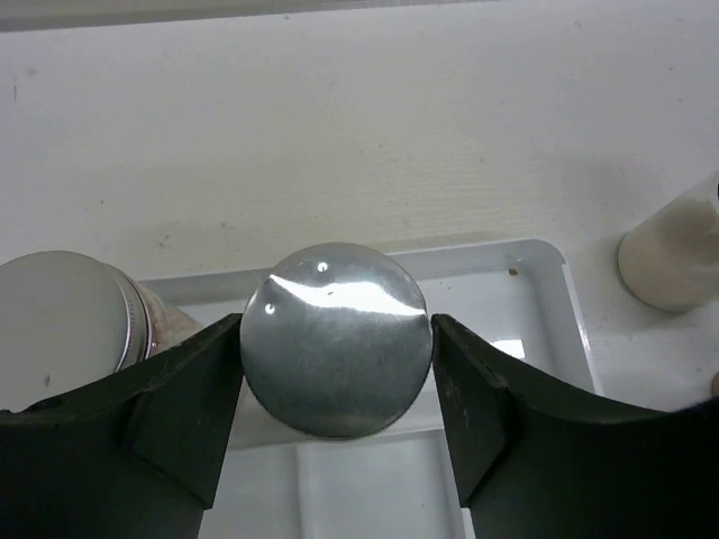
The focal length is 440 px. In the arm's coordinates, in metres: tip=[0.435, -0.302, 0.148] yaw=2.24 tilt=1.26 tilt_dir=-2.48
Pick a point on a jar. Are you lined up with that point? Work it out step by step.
Jar: pixel (79, 322)
Spot straight below the gripper: (337, 324)
Offset right in the image ≈ -0.079 m
Offset up in the image ≈ -0.004 m
Image right, in the arm's axes = (cos(yaw), sin(yaw)) = (cos(2.24), sin(2.24)) = (-0.620, 0.784)
Image up, in the arm's axes = (-sin(yaw), cos(yaw)) = (-0.784, -0.620)
Move = offset right × image right + offset up × image up = -0.079 × (-0.620, 0.784) + (-0.004) × (-0.784, -0.620) = (0.052, -0.059) m
Target = tip + move = (0.435, -0.302) + (0.052, -0.059) = (0.487, -0.361) m
Length of the move = √(0.052² + (-0.059)²) = 0.079 m
Lined up (within 0.02 m)? 0.079 ≥ 0.02, so no
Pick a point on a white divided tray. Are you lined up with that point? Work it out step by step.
White divided tray: pixel (290, 485)
Spot straight below the gripper: (337, 324)
Offset right in the image ≈ -0.027 m
Offset up in the image ≈ -0.058 m
Image right, in the arm's axes = (cos(yaw), sin(yaw)) = (cos(2.24), sin(2.24)) = (-0.620, 0.784)
Image up, in the arm's axes = (-sin(yaw), cos(yaw)) = (-0.784, -0.620)
Move = offset right × image right + offset up × image up = -0.027 × (-0.620, 0.784) + (-0.058) × (-0.784, -0.620) = (0.062, 0.015) m
Target = tip + move = (0.435, -0.302) + (0.062, 0.015) = (0.497, -0.287) m
Length of the move = √(0.062² + 0.015²) = 0.064 m
Lined up (within 0.02 m)? 0.064 ≥ 0.02, so no
